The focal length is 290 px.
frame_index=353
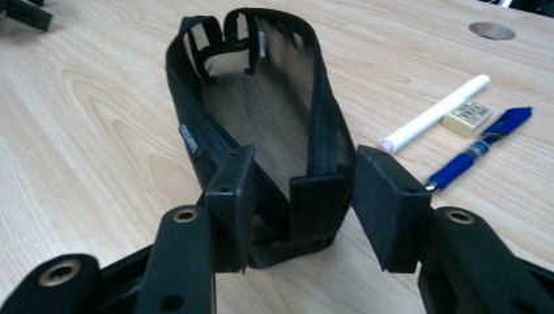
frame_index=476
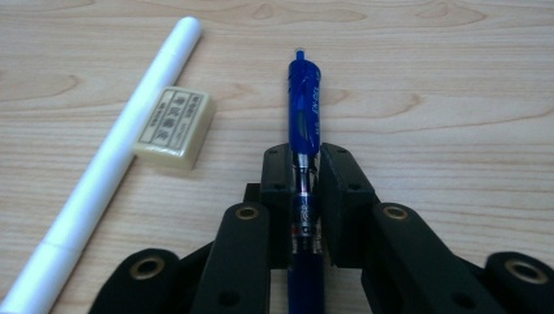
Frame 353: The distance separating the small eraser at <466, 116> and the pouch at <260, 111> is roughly 16.4 cm.
